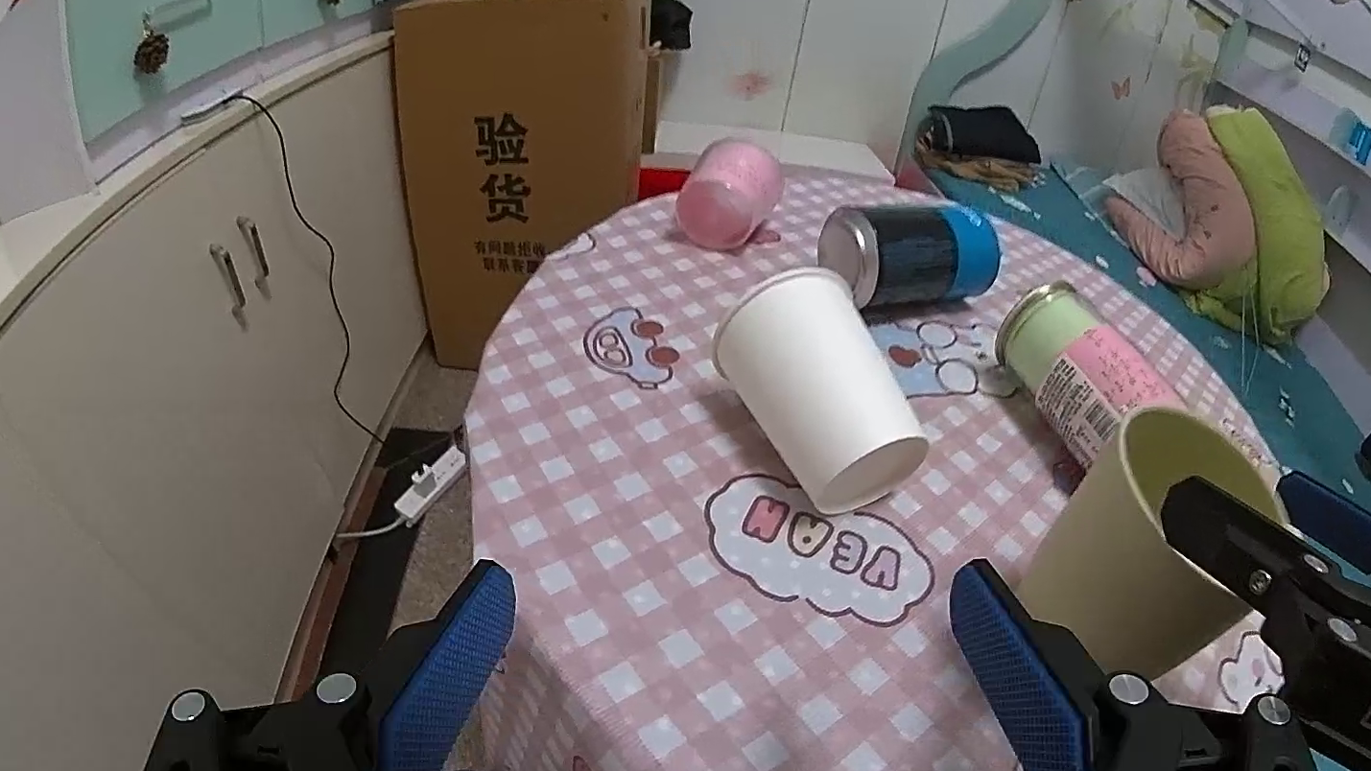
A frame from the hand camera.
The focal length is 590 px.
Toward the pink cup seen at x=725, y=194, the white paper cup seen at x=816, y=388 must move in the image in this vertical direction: up.
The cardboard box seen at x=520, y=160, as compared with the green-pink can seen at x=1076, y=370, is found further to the left in the image.
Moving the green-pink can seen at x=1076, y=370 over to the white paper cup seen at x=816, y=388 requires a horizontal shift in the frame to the left.
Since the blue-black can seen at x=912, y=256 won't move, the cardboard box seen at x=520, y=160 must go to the right in the image to meet it.
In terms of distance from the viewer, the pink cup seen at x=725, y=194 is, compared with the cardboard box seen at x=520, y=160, closer.
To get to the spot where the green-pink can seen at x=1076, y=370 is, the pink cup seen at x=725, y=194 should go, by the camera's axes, 18.5 centimeters right, 12.1 centimeters down and 10.0 centimeters back.
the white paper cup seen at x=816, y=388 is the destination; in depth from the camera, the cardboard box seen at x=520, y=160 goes closer
